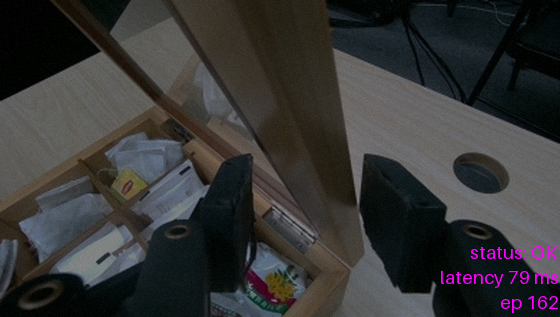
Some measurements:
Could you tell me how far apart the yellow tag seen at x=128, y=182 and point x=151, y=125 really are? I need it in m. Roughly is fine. 0.06m
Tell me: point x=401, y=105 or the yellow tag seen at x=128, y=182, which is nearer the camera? the yellow tag seen at x=128, y=182
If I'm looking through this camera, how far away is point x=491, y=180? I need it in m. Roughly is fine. 0.31m
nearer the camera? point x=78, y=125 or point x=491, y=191 point x=491, y=191
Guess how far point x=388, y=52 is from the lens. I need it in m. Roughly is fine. 1.49m
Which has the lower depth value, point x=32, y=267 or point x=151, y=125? point x=32, y=267
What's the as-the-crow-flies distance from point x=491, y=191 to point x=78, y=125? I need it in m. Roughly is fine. 0.48m
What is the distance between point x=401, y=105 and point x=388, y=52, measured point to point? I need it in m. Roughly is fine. 1.26m
